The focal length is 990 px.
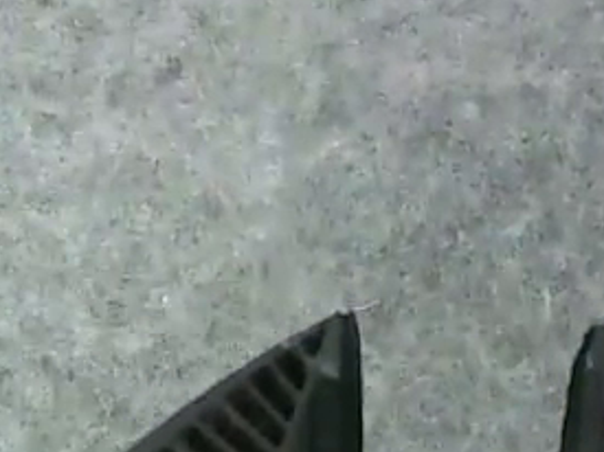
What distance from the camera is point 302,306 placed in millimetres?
174

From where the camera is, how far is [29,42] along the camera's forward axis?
0.190 m

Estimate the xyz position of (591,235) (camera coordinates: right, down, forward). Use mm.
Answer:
(49, 2, 167)

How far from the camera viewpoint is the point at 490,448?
0.165 metres

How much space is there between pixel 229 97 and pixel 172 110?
0.42 inches

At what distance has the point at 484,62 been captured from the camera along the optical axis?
174mm

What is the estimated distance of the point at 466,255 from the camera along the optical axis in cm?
17.0

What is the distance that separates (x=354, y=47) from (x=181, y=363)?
63mm

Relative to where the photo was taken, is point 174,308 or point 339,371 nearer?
point 339,371

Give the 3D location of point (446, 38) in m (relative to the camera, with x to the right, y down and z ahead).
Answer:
(0.026, -0.034, 0.176)

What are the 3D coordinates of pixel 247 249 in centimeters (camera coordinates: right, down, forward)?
(-1.0, 0.4, 17.7)

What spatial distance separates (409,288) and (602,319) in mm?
33

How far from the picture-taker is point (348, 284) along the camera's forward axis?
17.3 cm

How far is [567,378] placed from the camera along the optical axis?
0.165 meters

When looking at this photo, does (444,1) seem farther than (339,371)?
Yes

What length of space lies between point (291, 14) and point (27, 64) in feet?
0.163

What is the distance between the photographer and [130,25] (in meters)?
0.187

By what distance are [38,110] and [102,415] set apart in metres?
0.056

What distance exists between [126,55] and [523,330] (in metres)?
0.087

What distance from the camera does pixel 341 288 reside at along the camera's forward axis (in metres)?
0.173
